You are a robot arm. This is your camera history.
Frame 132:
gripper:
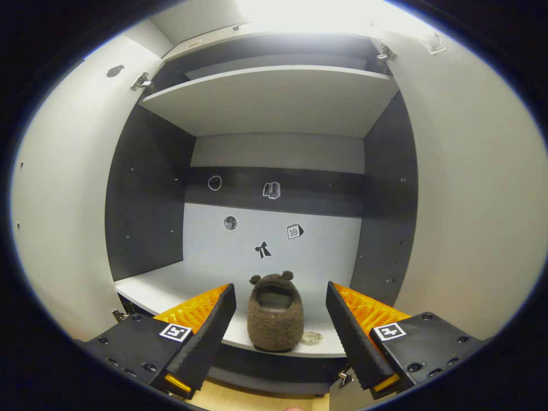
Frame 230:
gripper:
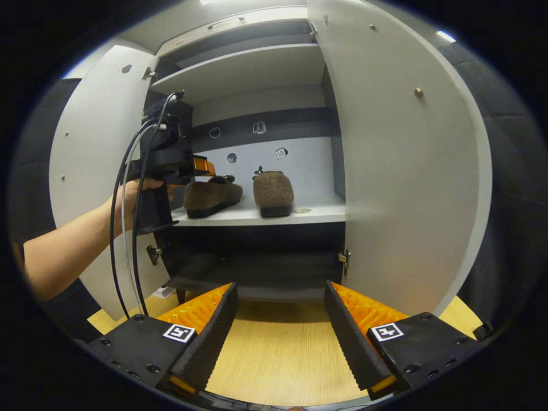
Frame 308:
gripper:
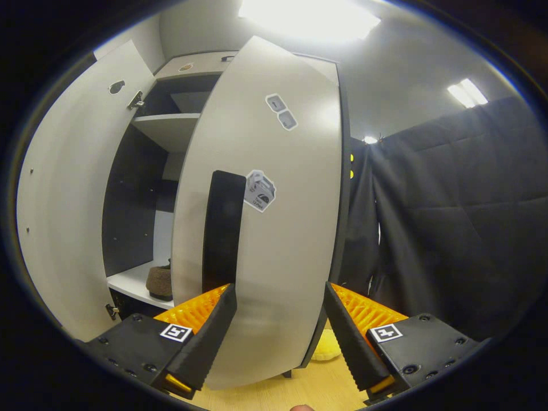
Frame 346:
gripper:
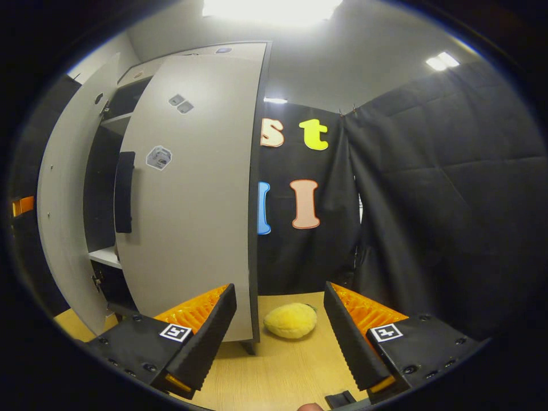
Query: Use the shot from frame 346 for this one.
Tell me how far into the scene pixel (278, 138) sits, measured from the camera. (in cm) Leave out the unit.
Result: 98.5
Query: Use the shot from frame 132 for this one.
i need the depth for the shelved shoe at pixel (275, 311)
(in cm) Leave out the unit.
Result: 17.2
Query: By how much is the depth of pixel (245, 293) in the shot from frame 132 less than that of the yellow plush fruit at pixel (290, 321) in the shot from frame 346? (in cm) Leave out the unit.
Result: 9.9
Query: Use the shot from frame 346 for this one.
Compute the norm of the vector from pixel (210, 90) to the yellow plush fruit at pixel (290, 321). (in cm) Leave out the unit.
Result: 70.9
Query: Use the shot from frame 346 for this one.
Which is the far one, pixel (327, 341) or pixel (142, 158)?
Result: pixel (327, 341)
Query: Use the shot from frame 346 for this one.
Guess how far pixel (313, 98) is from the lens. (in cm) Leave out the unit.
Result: 116.7
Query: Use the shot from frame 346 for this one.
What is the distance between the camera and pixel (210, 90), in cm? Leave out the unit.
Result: 28.6
